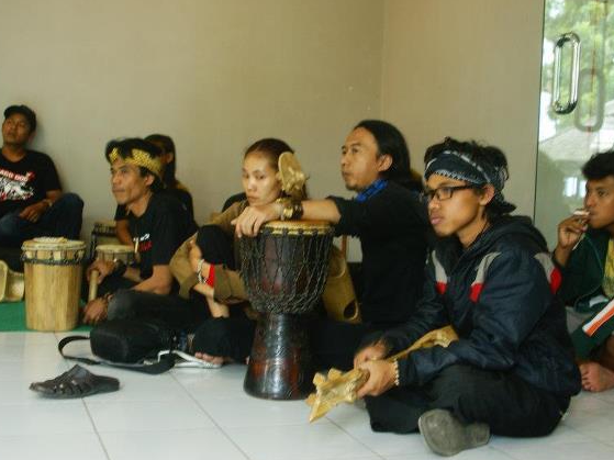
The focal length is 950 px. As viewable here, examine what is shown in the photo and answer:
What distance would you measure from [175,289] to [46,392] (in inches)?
47.2

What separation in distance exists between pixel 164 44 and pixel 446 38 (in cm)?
221

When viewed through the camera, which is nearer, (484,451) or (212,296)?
(484,451)

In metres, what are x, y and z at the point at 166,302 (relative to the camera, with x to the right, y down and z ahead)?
(-0.62, 0.32, 4.23)

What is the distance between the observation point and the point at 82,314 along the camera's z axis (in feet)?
16.3

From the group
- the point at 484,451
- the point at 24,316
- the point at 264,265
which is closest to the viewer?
the point at 484,451

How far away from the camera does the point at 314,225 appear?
338 centimetres

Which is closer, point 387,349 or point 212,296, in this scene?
point 387,349

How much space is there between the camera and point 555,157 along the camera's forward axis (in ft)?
16.5

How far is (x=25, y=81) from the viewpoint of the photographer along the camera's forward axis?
703cm

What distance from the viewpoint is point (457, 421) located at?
278cm

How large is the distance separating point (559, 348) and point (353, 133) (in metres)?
1.32

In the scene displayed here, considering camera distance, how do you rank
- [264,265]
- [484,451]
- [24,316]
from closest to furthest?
[484,451], [264,265], [24,316]

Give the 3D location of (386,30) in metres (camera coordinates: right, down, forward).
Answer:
(0.66, -1.66, 7.84)

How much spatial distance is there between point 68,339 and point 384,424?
1638 millimetres

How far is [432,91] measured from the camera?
6780 mm

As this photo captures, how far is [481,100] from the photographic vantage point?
6007 mm

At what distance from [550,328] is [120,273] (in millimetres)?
2720

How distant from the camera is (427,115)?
685 centimetres

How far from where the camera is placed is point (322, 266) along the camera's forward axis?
3.46 metres

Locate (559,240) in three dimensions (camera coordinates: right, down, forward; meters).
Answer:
(1.09, 0.05, 4.09)

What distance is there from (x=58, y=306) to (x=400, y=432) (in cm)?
234

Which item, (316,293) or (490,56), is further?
(490,56)
